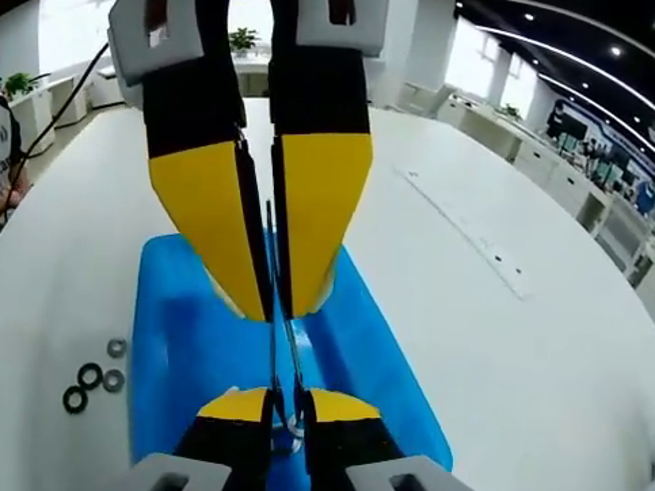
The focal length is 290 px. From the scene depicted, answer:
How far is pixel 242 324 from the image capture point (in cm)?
17.6

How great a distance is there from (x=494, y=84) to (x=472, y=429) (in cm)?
613.9

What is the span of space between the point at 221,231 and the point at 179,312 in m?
0.136

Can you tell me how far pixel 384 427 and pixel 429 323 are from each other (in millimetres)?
154

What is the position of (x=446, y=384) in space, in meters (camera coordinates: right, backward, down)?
(0.087, -0.173, 0.095)

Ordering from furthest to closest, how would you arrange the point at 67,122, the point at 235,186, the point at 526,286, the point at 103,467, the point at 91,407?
the point at 67,122, the point at 526,286, the point at 91,407, the point at 103,467, the point at 235,186

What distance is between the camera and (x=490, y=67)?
399.3cm

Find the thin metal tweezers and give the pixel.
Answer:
(294, 353)

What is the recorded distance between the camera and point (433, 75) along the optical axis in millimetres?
3698

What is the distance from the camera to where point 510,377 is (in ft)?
0.599

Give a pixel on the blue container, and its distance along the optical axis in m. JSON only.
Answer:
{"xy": [179, 337], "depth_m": 0.155}

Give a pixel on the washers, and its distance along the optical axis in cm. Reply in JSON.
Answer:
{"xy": [92, 377], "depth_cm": 11.7}

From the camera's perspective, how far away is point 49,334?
4.86 inches

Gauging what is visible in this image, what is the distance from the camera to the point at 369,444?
6.6 centimetres

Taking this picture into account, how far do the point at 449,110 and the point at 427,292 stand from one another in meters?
3.163

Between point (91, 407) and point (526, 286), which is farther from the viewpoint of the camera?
point (526, 286)

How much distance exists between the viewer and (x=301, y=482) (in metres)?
0.108

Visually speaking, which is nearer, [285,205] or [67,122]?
[285,205]

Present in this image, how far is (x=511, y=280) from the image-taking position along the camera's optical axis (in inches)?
11.15

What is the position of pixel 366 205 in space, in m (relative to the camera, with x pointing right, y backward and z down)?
(0.047, -0.334, -0.047)
